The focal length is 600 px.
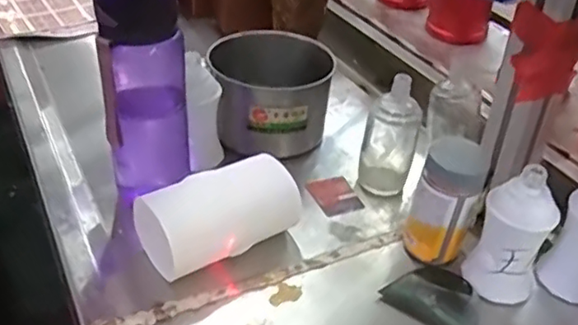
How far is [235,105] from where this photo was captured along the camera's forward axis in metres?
0.642

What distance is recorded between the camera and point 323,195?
61.0 centimetres

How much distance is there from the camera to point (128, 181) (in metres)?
0.587

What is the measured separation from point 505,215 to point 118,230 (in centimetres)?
33.8

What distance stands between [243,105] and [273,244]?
0.553 feet

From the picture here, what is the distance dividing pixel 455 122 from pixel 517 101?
0.335 feet

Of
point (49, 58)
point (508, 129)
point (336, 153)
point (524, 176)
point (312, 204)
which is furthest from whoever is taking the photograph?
point (49, 58)

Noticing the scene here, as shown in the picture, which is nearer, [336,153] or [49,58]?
[336,153]

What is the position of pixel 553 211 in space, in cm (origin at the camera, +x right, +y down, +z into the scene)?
(20.8, 3.9, 47.5)

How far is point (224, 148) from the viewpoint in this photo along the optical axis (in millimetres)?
651

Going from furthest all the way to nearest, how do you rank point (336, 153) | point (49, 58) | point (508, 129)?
point (49, 58), point (336, 153), point (508, 129)

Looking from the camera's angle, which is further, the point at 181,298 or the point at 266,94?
the point at 266,94

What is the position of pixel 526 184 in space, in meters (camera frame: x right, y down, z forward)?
(0.187, 0.017, 0.475)

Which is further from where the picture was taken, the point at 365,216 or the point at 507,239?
the point at 365,216

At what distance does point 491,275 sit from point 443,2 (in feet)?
1.536

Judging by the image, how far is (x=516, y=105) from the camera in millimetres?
512

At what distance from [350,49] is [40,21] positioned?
1.553 ft

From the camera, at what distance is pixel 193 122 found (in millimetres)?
606

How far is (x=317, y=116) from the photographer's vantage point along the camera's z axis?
2.213ft

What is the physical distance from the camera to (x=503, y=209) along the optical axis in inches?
19.00

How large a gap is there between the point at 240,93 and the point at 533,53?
11.55 inches

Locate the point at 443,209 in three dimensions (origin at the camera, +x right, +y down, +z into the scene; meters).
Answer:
(0.129, 0.039, 0.504)

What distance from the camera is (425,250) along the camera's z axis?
534mm
